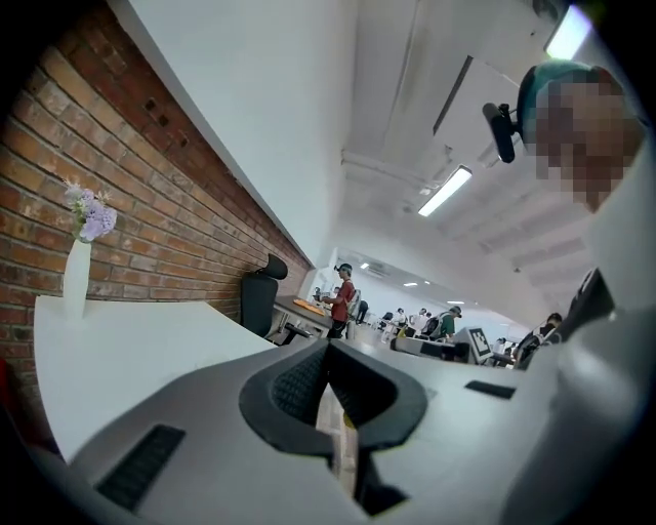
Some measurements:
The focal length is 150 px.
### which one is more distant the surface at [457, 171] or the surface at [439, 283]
the surface at [439, 283]

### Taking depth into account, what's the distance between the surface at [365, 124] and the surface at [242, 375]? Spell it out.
two hundred fifty-three centimetres

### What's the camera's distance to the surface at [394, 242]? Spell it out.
three hundred fifty-six centimetres

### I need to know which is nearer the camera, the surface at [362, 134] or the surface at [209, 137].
the surface at [209, 137]

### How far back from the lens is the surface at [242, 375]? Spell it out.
six centimetres

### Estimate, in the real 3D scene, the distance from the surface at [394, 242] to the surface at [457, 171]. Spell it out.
two hundred twenty-three centimetres

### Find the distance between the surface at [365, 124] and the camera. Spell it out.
one hundred sixty-four centimetres

